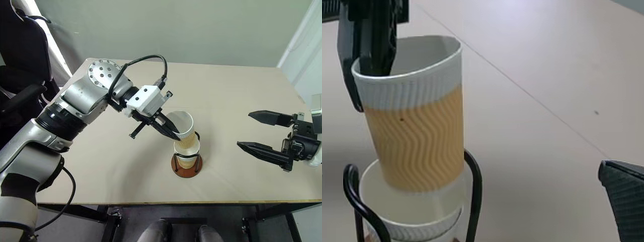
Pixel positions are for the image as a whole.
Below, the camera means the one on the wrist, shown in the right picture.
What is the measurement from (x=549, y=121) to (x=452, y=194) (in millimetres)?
287

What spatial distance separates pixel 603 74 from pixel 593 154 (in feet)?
0.63

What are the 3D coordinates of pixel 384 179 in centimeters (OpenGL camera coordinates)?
(-6.1, -3.6, -24.4)

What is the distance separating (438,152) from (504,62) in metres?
0.41

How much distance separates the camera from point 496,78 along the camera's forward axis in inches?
22.73

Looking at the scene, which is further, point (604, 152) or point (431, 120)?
point (604, 152)

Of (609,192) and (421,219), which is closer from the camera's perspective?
(609,192)

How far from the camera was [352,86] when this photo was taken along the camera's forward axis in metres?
0.23

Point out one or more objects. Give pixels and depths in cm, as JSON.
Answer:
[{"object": "paper cups", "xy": [409, 225], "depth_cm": 23.0}]

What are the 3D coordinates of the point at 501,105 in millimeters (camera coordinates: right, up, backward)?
(23, 19, -526)

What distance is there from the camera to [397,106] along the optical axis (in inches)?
7.95

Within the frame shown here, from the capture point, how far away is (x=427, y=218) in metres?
0.24

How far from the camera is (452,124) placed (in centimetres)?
22.3

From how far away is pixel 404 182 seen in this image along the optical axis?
0.23m

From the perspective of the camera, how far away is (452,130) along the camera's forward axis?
225 mm

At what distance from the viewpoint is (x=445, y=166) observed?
0.765 ft

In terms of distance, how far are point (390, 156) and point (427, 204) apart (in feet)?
0.13

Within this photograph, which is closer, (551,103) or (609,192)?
(609,192)
